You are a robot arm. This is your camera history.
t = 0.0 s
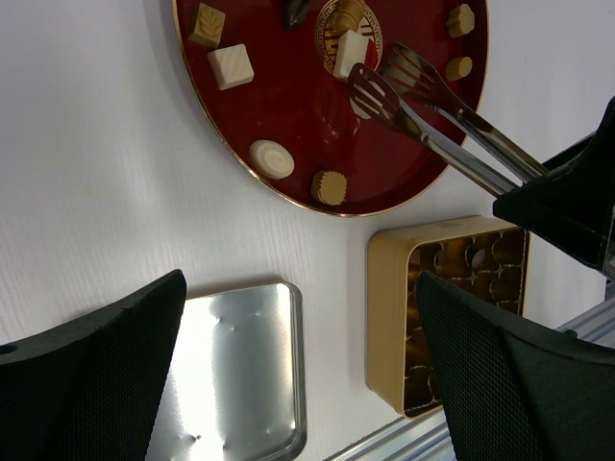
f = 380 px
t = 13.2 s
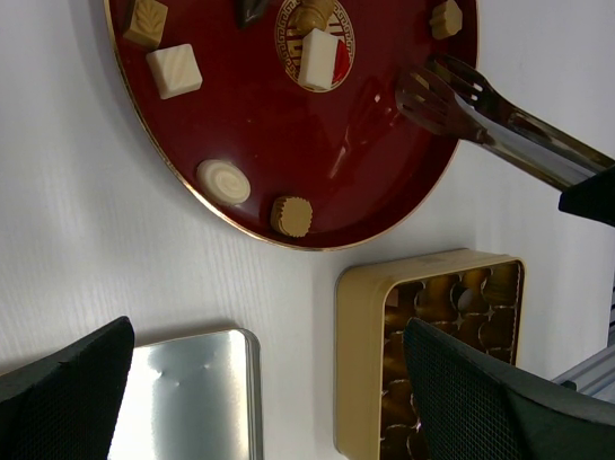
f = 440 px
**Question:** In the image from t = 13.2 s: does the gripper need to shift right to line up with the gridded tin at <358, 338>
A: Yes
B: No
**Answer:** A

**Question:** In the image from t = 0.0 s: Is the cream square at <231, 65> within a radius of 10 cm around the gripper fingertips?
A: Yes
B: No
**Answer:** B

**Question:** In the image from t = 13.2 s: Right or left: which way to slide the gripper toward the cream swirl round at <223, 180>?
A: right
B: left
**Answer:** B

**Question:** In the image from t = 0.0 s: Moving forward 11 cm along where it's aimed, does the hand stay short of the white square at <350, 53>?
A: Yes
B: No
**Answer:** A

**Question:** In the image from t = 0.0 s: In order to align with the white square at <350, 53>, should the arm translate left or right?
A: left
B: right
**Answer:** B

